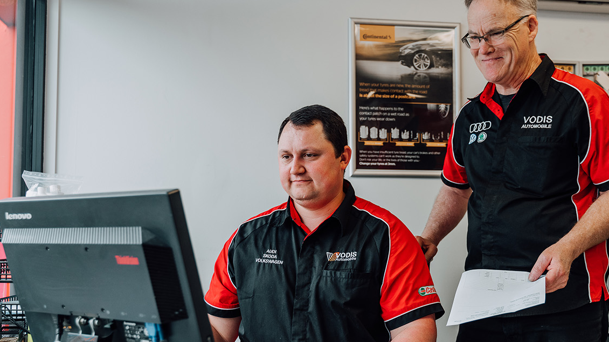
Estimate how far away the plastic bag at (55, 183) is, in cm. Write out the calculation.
Edge pixels: (21, 176), (81, 183)
Actual span ≈ 22.6 cm
Span in pixels = √((81 - 21)² + (183 - 176)²) = 60 px
Focal length ≈ 500 px
Distance from the camera = focal length · actual span / span in pixels = 500 · 22.6 / 60 = 188.3 cm
